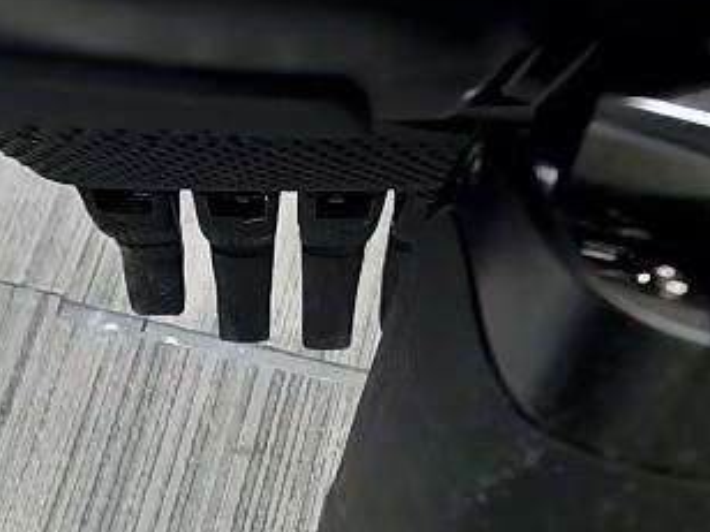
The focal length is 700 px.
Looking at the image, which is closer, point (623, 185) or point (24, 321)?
point (623, 185)

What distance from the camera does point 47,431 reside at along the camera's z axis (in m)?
0.476

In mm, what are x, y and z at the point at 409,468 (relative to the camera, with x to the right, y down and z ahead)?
(5, 19, 66)

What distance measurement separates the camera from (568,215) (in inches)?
2.48

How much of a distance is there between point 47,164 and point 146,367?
0.436 metres

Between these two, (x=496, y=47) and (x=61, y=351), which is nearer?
(x=496, y=47)

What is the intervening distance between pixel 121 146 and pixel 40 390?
1.522 feet

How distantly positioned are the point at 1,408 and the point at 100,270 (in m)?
0.122

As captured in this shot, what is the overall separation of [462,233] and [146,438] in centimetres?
46.0

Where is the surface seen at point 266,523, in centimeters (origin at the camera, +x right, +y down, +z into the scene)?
(-6.0, 17.5, 46.1)

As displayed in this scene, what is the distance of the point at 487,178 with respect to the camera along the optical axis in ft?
0.202

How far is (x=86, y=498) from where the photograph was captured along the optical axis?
0.462m

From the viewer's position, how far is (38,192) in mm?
536

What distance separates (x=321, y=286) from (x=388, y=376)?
84mm

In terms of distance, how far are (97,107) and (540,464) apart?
4.9 centimetres

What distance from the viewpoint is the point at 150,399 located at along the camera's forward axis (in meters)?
0.487

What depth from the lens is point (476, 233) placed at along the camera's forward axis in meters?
0.060

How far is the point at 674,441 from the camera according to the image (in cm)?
5.5

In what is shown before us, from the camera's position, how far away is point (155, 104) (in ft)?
0.200

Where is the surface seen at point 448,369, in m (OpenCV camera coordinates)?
(0.008, 0.009, 0.062)

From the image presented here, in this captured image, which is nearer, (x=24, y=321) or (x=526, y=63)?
(x=526, y=63)
